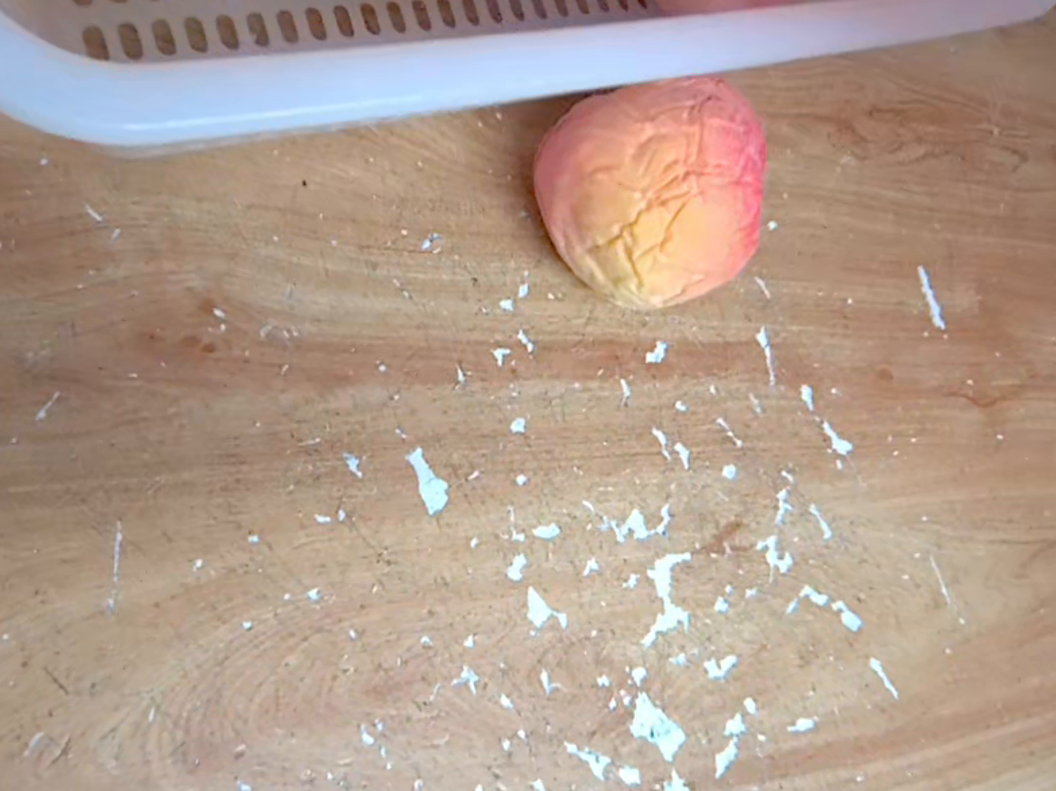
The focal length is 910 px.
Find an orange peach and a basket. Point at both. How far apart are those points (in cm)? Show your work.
Orange peach: at (648, 166), depth ≈ 26.7 cm
Basket: at (208, 26), depth ≈ 27.2 cm
Offset across the image ≈ 13.7 cm
Depth offset = 27.2 - 26.7 = 0.5 cm
Distance = √(offset across the image² + depth offset²) = √(13.7² + 0.5²) = 13.7 cm
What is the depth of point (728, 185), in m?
0.266
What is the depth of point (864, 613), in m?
0.355
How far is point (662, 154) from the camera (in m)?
0.266
